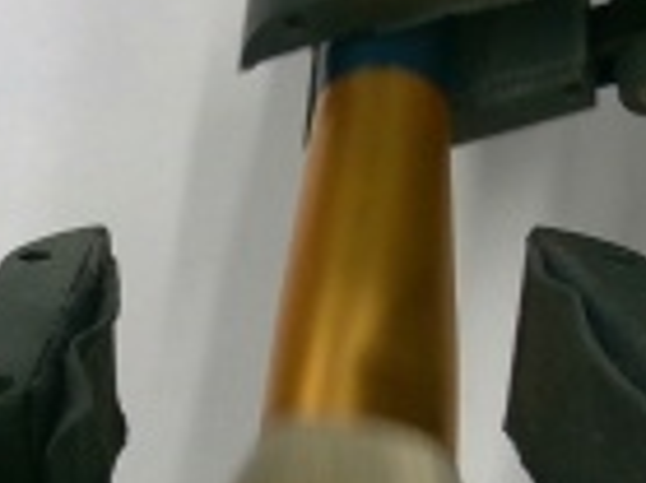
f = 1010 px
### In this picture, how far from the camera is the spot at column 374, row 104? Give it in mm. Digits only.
139

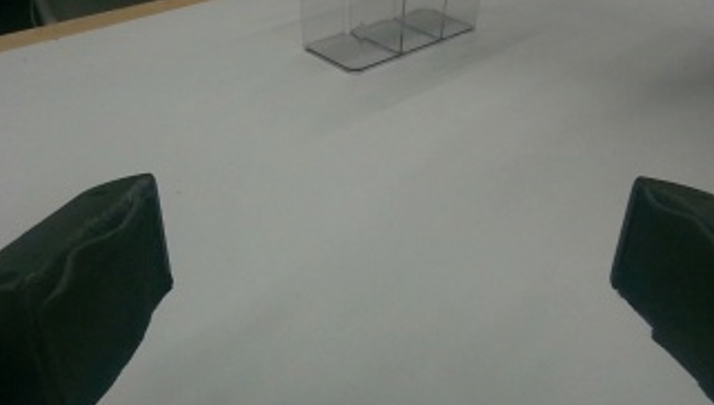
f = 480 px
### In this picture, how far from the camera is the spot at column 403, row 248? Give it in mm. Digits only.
198

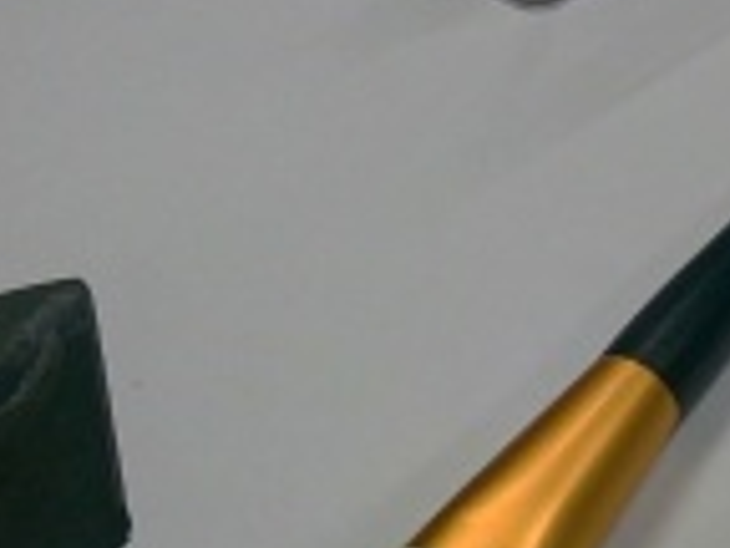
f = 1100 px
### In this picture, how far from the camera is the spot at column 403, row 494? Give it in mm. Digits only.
182

